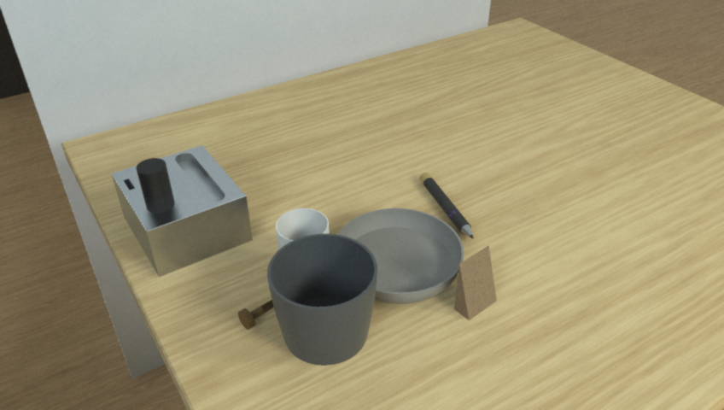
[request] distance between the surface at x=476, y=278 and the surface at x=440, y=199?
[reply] approximately 0.16 meters
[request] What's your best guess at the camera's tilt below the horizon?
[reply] approximately 37°
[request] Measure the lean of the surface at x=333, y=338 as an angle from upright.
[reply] approximately 6°
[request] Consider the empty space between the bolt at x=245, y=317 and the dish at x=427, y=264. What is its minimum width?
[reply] approximately 0.06 meters
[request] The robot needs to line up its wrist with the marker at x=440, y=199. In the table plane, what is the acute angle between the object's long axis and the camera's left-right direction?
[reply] approximately 70°
